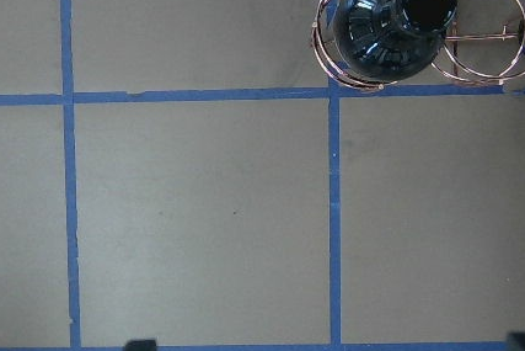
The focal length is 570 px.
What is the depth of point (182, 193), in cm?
52.7
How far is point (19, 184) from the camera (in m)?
0.53
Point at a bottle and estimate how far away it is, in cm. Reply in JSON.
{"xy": [394, 16], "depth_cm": 27.9}
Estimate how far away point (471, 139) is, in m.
0.52
